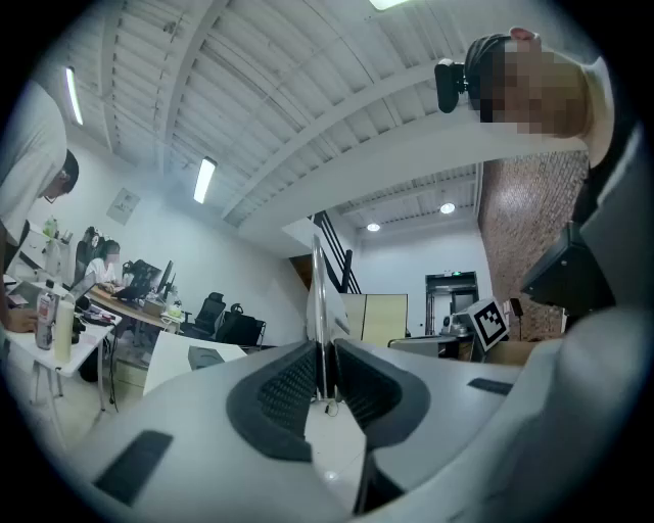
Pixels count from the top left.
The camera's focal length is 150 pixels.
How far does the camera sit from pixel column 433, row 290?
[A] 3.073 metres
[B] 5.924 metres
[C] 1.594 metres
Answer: [B]
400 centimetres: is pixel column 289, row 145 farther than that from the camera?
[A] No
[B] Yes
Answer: [A]
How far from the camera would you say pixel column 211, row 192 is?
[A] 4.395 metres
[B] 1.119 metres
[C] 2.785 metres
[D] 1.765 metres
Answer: [C]
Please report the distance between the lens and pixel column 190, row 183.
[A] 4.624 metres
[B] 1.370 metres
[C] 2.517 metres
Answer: [C]
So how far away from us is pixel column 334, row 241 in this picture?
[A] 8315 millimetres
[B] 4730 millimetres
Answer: [B]
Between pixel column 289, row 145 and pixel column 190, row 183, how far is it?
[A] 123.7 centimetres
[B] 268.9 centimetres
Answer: [B]
